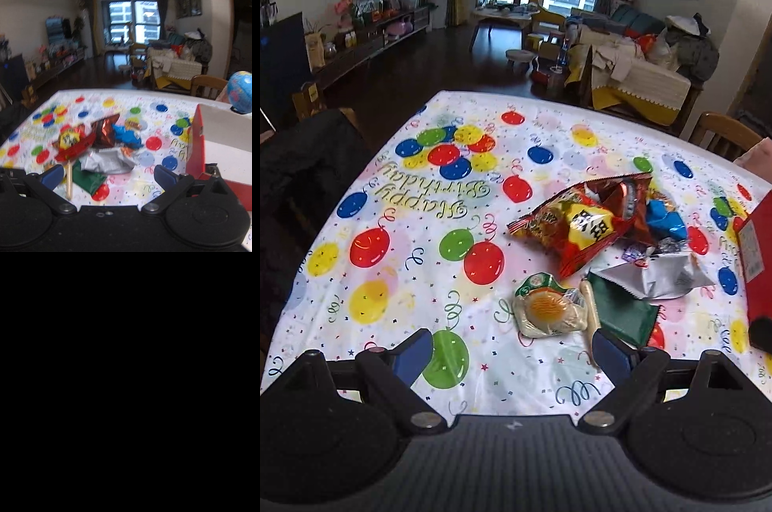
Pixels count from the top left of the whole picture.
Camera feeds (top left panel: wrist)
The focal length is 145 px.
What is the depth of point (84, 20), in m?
3.367
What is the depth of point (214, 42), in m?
1.234
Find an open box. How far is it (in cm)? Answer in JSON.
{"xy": [233, 147], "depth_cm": 30.8}
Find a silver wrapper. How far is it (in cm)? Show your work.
Location: (109, 161)
Endpoints: (81, 163), (132, 159)
Size in the image = √((132 - 81)² + (163 - 159)²) = 51 px
Real size ≈ 10.3 cm
Depth = focal length × real size / size in the image = 145 × 10.3 / 51 = 29.3 cm
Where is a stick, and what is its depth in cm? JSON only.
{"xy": [69, 182], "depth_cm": 27.8}
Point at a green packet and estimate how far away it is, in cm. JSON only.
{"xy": [90, 179], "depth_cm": 28.7}
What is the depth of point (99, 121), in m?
0.351
